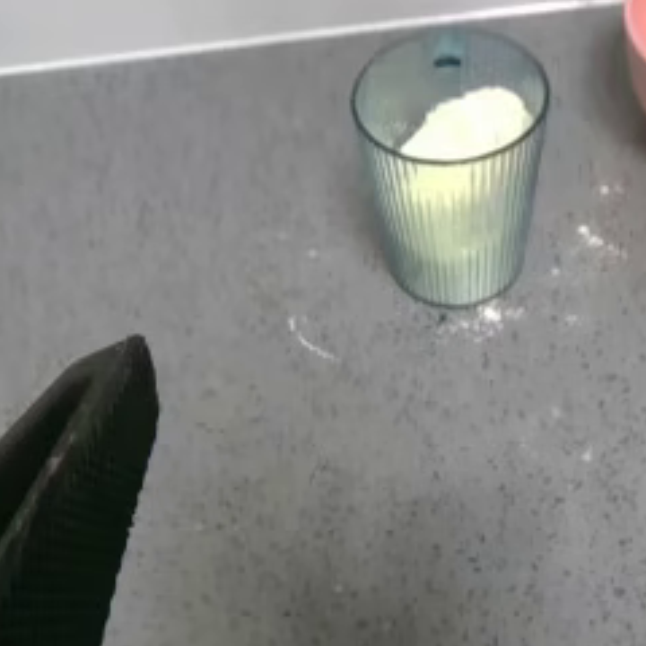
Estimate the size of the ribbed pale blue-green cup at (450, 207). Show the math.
Actual span ≈ 12.6 cm
Endpoints: (450, 30), (450, 305)
Apparent span = 305 - 30 = 275 px
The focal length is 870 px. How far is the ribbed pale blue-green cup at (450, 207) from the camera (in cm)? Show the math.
Depth = focal length * actual span / apparent span = 870 * 12.6 / 275 = 39.9 cm
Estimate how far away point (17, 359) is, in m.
0.453
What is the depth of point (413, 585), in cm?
37.3
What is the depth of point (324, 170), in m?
0.504
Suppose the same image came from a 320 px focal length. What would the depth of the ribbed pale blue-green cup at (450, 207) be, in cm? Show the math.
Depth = focal length * actual span / apparent span = 320 * 12.6 / 275 = 14.7 cm
